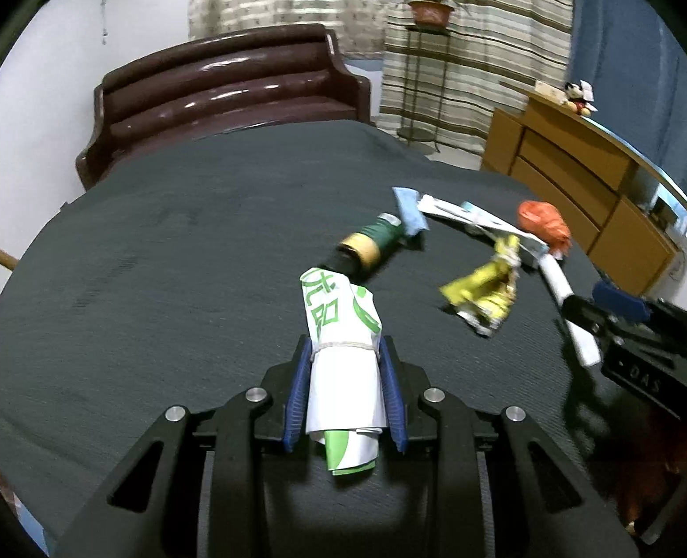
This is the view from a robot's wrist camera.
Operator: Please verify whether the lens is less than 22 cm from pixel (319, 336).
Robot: Yes.
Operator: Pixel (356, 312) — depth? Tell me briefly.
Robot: The range from the camera to pixel (356, 312) is 11.3 cm.
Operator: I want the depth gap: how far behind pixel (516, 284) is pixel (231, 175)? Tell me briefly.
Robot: Behind pixel (516, 284), at a greater camera distance, sits pixel (231, 175), by 10.6 cm.
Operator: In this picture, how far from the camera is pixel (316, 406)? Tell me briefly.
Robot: The distance from the camera to pixel (316, 406) is 8.9 cm.
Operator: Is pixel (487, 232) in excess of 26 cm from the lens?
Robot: No.
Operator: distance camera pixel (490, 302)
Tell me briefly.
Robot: Pixel (490, 302) lies at roughly 15.4 cm from the camera.
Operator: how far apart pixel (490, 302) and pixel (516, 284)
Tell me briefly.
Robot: In the real scene, pixel (490, 302) and pixel (516, 284) are separated by 4.3 cm, point to point.
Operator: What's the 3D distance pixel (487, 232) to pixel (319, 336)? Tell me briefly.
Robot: From pixel (487, 232) to pixel (319, 336) it is 16.9 cm.
